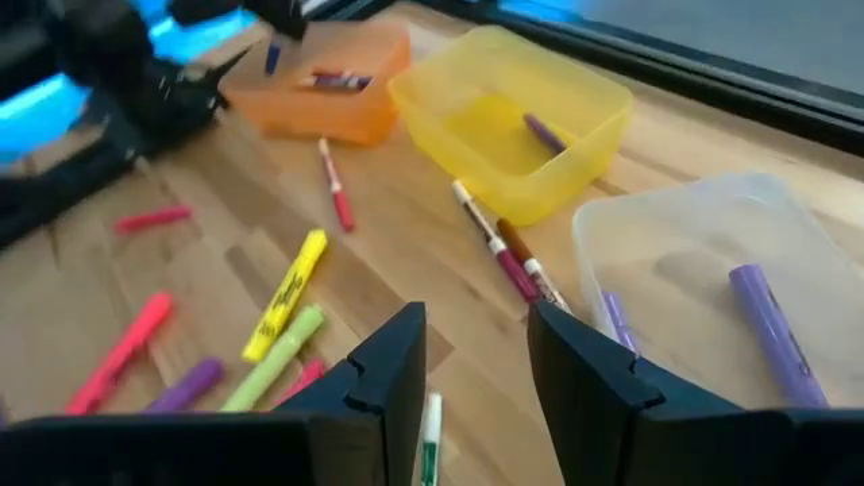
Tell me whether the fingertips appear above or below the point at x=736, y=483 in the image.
Above.
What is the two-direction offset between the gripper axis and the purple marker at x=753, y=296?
18.4 cm to the right and 7.0 cm down.
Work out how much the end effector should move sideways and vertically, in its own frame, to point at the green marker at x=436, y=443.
1.3 cm to the left and 15.1 cm down.
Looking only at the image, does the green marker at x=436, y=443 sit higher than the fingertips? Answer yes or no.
No.
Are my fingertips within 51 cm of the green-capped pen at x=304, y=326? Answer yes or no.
Yes.
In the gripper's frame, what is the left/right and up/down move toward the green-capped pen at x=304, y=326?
11.3 cm to the left and 11.6 cm down.
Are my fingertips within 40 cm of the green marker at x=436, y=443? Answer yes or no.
Yes.
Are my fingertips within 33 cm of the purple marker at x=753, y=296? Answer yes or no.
Yes.
